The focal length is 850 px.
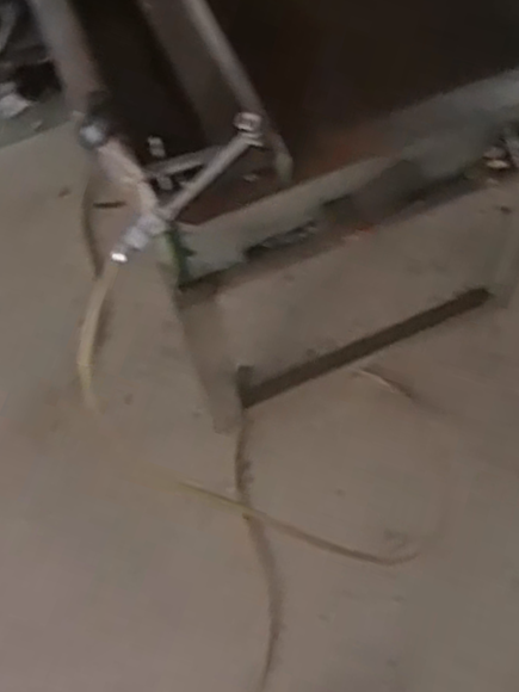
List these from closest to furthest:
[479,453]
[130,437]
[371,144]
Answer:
[371,144]
[479,453]
[130,437]

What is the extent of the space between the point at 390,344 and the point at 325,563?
0.379m

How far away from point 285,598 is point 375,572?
0.155 metres

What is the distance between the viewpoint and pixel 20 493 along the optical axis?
157.0 centimetres

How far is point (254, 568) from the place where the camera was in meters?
1.480

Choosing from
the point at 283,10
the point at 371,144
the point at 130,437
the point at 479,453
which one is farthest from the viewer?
the point at 130,437

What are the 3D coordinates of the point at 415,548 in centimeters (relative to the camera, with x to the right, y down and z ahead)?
(24.8, 31.1, 137.8)

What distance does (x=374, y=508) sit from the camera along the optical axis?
1.435m

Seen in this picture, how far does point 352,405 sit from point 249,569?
31.8 centimetres

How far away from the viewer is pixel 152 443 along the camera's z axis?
1.575 m

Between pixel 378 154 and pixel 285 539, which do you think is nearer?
pixel 378 154

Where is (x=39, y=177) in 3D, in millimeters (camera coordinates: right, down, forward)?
(-465, -363, 1808)

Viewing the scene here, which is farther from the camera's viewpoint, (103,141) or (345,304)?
(345,304)

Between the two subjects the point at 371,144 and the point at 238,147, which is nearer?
the point at 238,147

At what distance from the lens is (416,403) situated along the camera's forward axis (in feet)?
4.728

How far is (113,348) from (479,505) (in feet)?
2.297

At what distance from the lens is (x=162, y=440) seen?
1.572m

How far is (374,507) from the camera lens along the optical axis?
1.435m

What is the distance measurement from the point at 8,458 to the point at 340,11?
3.200ft

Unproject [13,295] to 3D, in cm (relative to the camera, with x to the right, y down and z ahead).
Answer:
(-48.8, -10.8, 174.0)

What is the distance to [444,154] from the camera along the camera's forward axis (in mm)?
926

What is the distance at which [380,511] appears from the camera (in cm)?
142.8

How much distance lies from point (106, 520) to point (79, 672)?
0.763ft
